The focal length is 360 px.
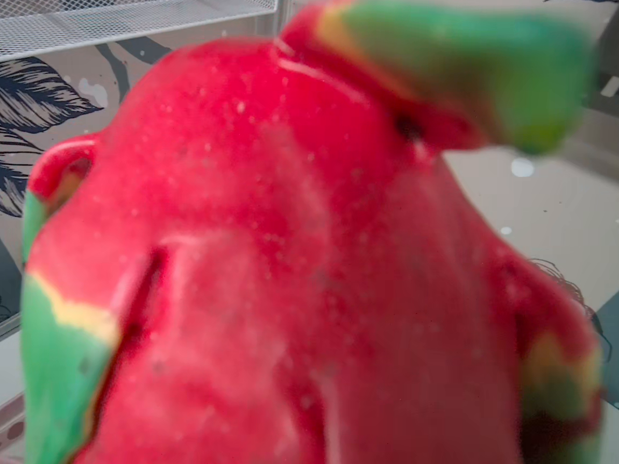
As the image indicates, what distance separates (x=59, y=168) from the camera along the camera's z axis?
0.227 ft

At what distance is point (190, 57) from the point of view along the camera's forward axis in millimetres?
62

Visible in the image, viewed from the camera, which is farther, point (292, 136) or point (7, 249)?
point (7, 249)

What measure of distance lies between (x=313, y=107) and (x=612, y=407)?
0.632 meters

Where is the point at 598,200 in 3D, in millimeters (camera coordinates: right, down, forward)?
(317, -32, 460)

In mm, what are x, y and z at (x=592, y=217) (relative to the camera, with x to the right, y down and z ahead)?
(317, -15, 468)

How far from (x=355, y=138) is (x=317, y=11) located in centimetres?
1.9

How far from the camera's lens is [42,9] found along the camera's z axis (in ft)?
1.024

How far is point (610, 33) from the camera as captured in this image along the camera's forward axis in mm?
270

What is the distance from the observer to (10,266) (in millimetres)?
438

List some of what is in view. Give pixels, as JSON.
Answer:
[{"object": "dragon fruit", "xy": [298, 309]}]

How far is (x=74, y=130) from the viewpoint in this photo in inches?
16.76

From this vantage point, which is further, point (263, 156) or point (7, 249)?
point (7, 249)

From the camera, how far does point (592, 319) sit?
51.1 centimetres

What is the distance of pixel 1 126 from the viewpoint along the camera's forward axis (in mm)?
359

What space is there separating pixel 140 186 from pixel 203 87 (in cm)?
1.8

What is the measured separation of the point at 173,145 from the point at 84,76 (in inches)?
18.31
